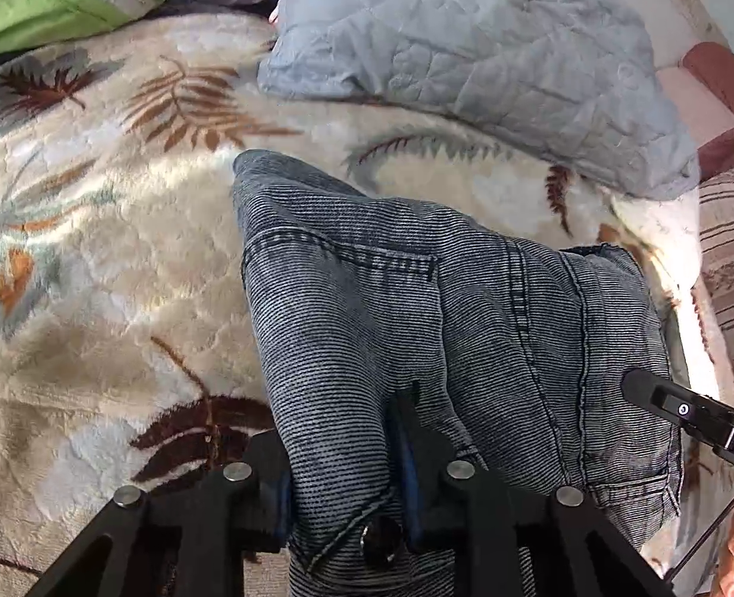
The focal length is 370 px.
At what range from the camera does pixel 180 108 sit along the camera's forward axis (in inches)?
8.97

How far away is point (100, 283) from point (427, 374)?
0.157 metres

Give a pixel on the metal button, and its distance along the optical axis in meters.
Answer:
(377, 541), 0.079 meters

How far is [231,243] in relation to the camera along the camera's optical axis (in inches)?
7.33

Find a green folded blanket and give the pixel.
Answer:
(20, 0)

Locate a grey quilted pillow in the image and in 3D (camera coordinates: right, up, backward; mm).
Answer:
(467, 30), at (100, 256, -271)

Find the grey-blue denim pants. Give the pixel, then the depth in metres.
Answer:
(407, 316), 0.142 metres

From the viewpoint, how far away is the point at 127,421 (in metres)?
0.119

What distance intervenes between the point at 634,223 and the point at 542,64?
0.277 meters

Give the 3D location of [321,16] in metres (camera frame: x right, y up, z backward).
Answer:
(-0.036, 0.254, -0.255)

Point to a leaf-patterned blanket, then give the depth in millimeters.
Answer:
[50,286], 128 millimeters

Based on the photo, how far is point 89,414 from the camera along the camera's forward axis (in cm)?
11.2

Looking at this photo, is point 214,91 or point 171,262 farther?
point 214,91

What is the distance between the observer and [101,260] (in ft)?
0.489

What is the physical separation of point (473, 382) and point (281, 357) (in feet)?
0.250

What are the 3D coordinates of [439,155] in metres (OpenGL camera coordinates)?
(0.067, 0.131, -0.314)

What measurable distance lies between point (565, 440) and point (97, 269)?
23.7 centimetres

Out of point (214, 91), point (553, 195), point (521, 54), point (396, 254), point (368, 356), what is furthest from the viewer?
point (553, 195)

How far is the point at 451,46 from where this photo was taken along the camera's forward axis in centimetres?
27.7

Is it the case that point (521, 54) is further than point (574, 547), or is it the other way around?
point (521, 54)

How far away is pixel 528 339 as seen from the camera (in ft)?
0.509

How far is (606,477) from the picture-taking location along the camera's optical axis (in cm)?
13.2
